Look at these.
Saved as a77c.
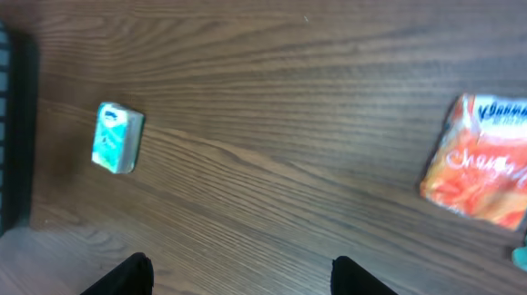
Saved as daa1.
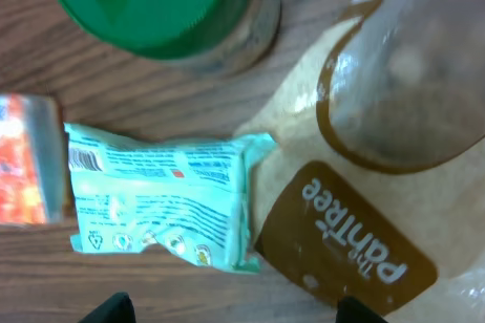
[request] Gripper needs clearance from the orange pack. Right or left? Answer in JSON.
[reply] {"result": "right"}
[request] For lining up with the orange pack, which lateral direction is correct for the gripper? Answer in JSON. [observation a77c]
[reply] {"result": "right"}
